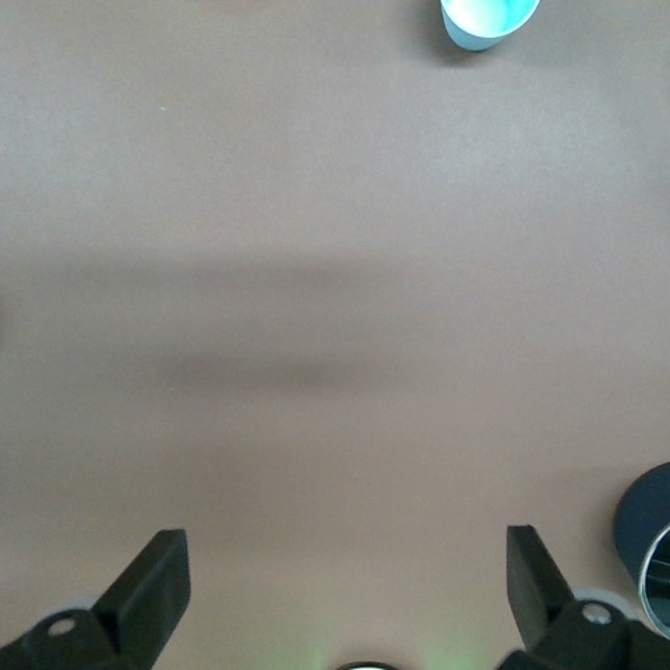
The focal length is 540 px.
To aim at the cup at (476, 24), where should the TCP go, across and up or down? In cm, please. No need to be exact.
Answer:
Right 9 cm; up 29 cm.
What advance is still needed to bring the fingertips level with the cup at (476, 24)? In cm, please. No need to be exact.
Answer:
32 cm.
